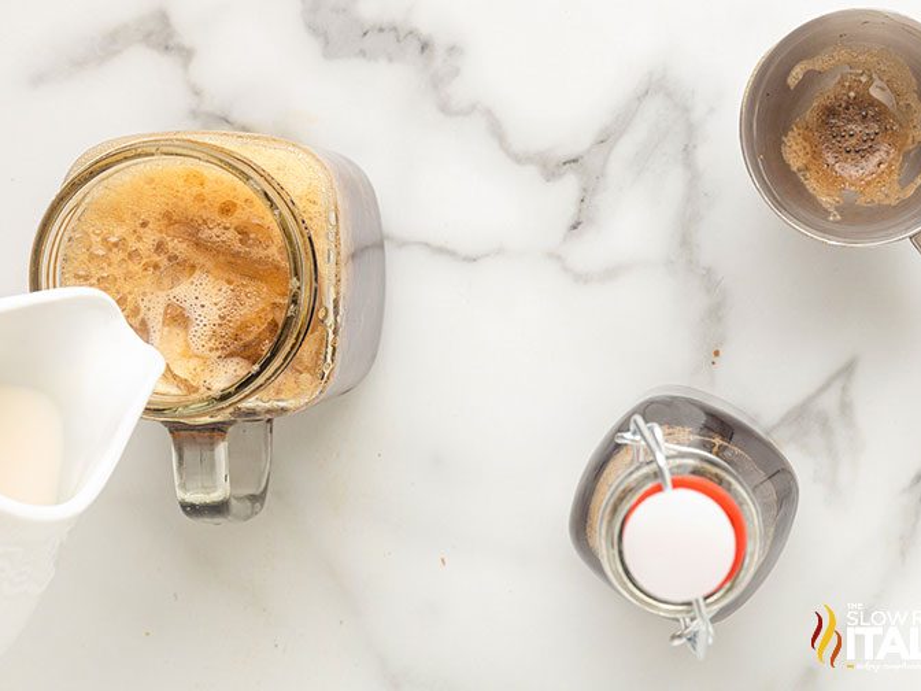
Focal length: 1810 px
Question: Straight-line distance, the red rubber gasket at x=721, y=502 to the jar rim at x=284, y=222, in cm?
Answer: ~13.6 centimetres

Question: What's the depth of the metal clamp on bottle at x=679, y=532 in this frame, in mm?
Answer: ~455 millimetres

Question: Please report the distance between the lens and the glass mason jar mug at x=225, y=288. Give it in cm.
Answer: ~50.2 centimetres

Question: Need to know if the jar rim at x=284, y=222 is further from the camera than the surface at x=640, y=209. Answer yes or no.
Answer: no

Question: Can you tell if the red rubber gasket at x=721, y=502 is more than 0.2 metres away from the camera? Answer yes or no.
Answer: yes

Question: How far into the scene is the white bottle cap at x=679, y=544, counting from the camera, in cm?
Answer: ~45.6 centimetres

